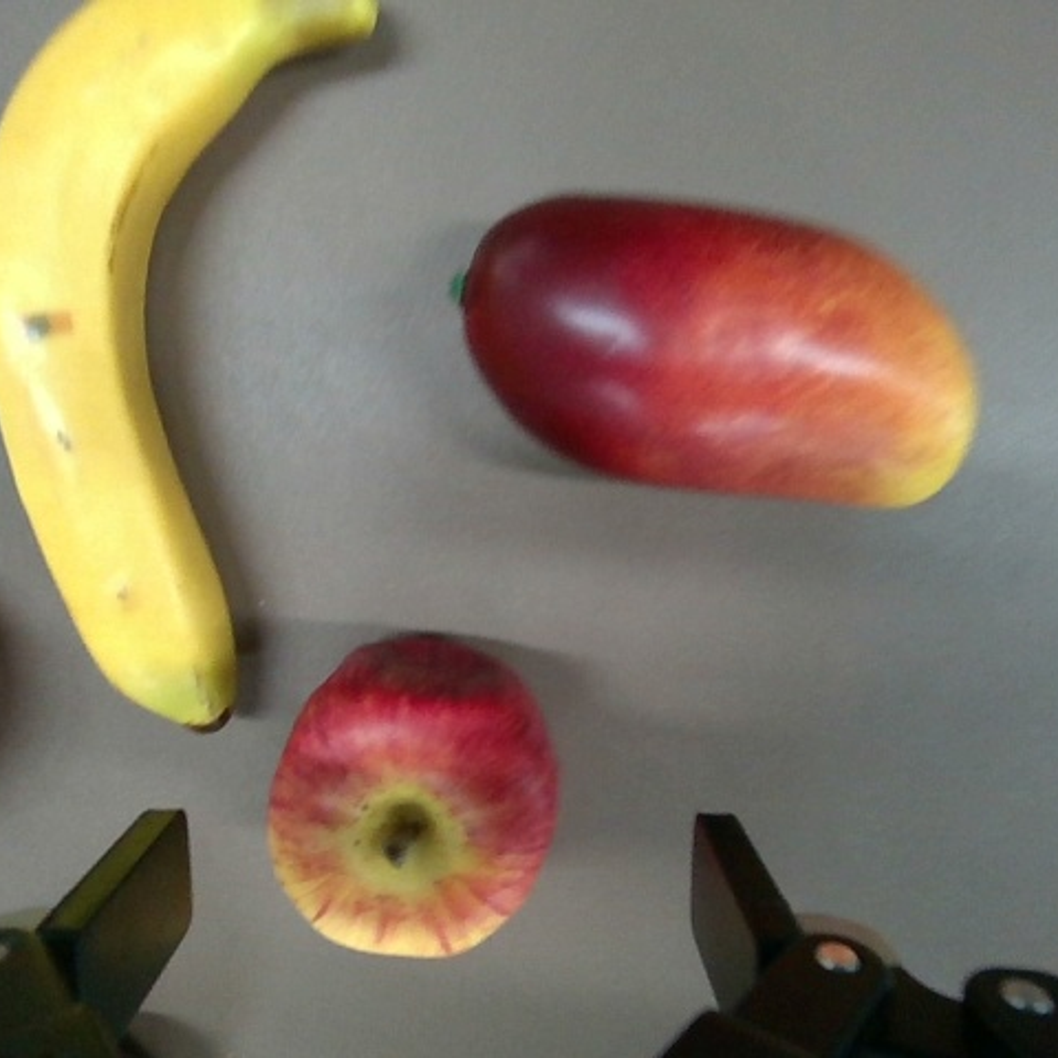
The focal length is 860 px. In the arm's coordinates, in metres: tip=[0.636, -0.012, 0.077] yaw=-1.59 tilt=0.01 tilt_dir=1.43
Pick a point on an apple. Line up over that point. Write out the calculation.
Apple: pixel (411, 816)
Where the gripper would land: (446, 822)
Gap right in the picture ≈ -0.007 m
Gap up in the picture ≈ 0.000 m
Picture right, in the arm's axes = (cos(yaw), sin(yaw)) = (cos(-1.59), sin(-1.59)) = (-0.019, -1.000)
Picture up, in the arm's axes = (-sin(yaw), cos(yaw)) = (1.000, -0.019)
Move = gap right × picture right + gap up × picture up = -0.007 × (-0.019, -1.000) + 0.000 × (1.000, -0.019) = (0.000, 0.007) m
New position = tip + move = (0.636, -0.012) + (0.000, 0.007) = (0.636, -0.005) m
Length of the move = √(0.000² + 0.007²) = 0.007 m
Already lined up (within 0.02 m)? 0.007 < 0.02, so yes
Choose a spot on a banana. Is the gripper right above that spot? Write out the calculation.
Banana: pixel (137, 82)
Where the gripper would land: (446, 822)
Gap right in the picture ≈ -0.066 m
Gap up in the picture ≈ 0.164 m
Picture right, in the arm's axes = (cos(yaw), sin(yaw)) = (cos(-1.59), sin(-1.59)) = (-0.019, -1.000)
Picture up, in the arm's axes = (-sin(yaw), cos(yaw)) = (1.000, -0.019)
Move = gap right × picture right + gap up × picture up = -0.066 × (-0.019, -1.000) + 0.164 × (1.000, -0.019) = (0.165, 0.063) m
New position = tip + move = (0.636, -0.012) + (0.165, 0.063) = (0.801, 0.051) m
Length of the move = √(0.165² + 0.063²) = 0.177 m
Lined up (within 0.02 m)? 0.177 ≥ 0.02, so no
